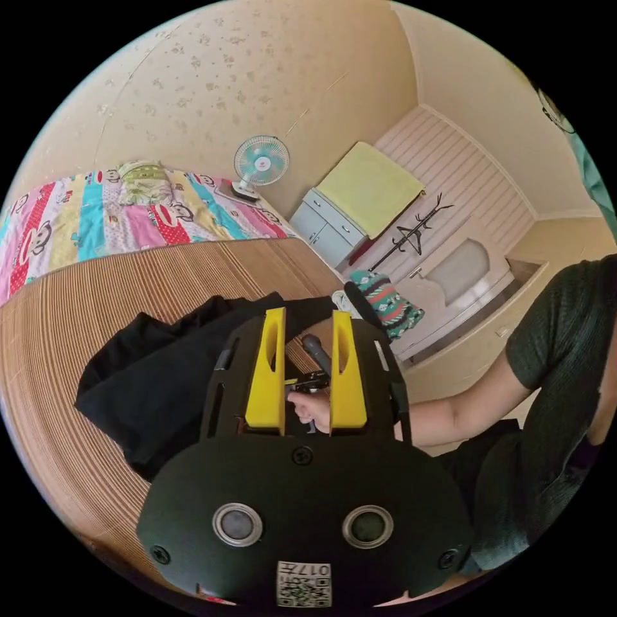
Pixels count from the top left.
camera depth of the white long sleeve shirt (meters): No white long sleeve shirt visible.
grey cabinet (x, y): (324, 228)
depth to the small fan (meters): 1.01
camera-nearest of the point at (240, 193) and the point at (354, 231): point at (240, 193)
